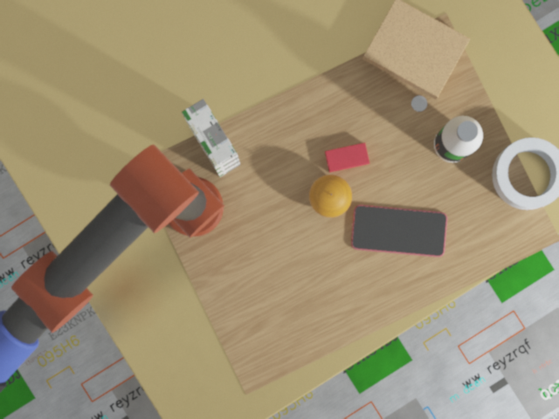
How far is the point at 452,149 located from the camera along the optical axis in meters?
2.080

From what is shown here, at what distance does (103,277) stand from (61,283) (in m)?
0.470

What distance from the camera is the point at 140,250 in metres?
2.202

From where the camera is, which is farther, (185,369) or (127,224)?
(185,369)

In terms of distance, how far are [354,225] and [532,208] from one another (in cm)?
27.7

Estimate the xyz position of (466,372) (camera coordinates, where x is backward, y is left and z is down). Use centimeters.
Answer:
(-291.7, -39.1, 34.0)

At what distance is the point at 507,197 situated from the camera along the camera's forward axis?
7.095 feet

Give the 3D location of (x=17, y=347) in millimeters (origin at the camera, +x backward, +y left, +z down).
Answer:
(-1776, 334, 176)

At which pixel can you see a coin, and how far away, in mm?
(419, 103), 2212 mm

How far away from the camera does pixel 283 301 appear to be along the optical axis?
7.203 feet

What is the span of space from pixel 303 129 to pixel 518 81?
350 millimetres

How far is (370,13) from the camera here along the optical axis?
2224 millimetres

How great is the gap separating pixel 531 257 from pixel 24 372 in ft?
3.566

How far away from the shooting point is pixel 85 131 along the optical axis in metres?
2.213

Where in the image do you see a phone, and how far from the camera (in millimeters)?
[399, 230], 2194 millimeters

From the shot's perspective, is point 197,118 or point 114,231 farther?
point 197,118

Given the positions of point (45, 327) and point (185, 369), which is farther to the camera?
point (185, 369)

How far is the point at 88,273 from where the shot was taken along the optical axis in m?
1.710

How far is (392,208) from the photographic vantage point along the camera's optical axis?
219.7cm
